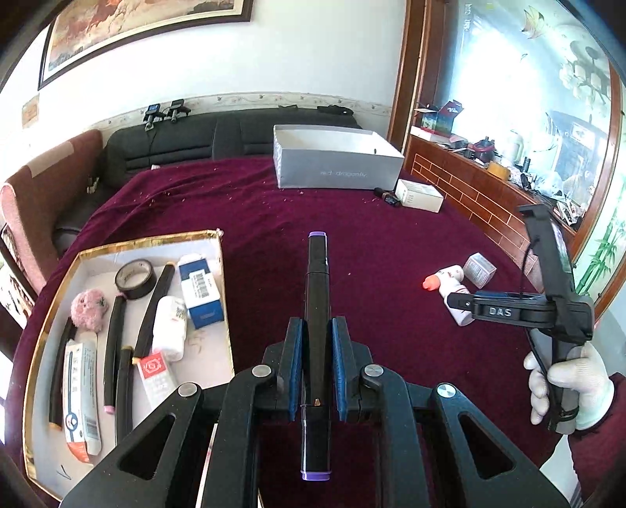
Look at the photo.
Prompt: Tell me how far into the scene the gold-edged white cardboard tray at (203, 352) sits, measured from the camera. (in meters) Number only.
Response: 0.201

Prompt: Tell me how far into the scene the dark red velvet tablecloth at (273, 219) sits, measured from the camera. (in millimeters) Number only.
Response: 401

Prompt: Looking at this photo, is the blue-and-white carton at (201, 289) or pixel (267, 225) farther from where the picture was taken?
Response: pixel (267, 225)

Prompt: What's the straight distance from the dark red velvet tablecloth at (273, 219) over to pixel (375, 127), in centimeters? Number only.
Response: 177.2

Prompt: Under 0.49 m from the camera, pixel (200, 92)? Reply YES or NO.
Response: NO

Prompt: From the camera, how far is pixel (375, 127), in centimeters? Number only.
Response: 170.1

